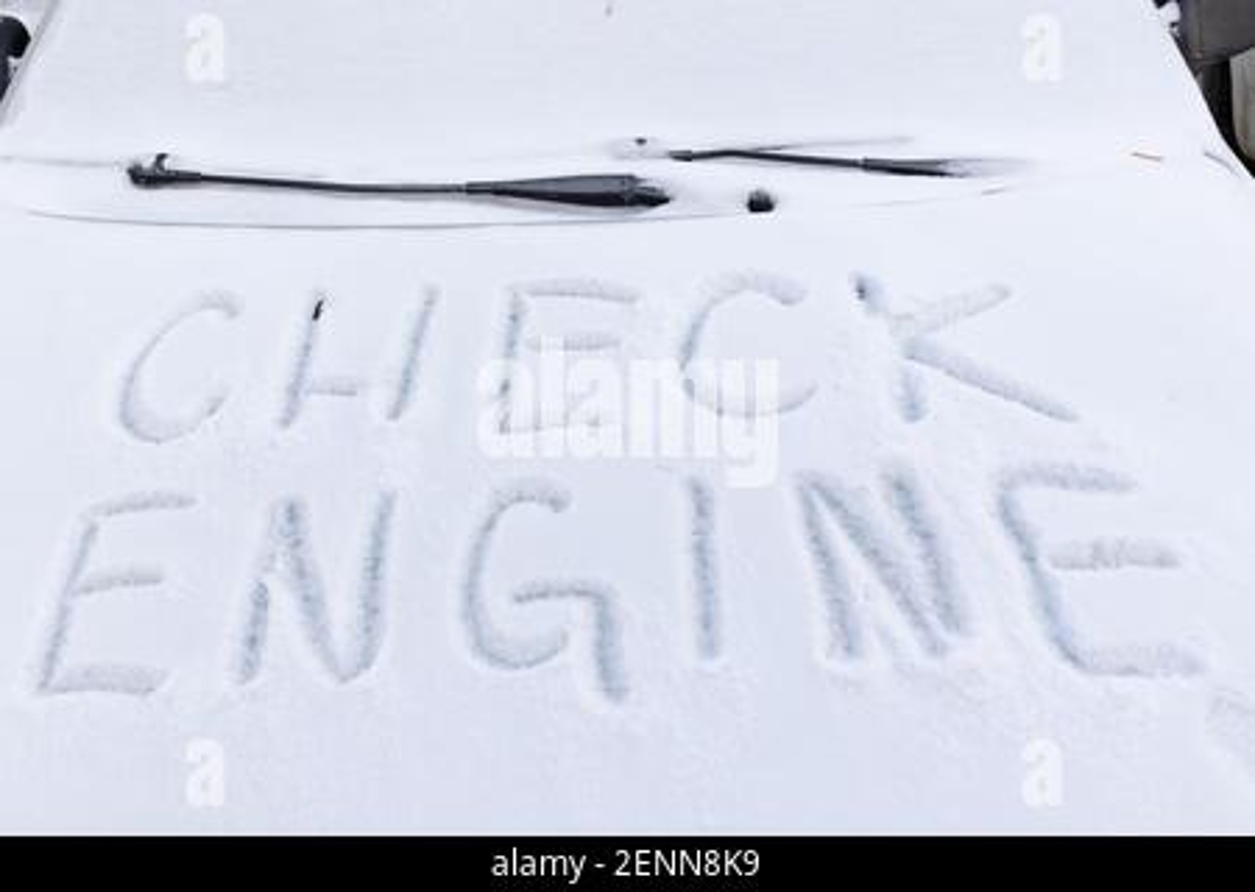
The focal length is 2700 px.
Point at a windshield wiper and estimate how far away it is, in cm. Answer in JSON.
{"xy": [383, 188], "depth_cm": 301.2}
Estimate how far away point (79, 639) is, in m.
2.416
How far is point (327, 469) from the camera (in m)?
2.548
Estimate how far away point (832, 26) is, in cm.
317.9
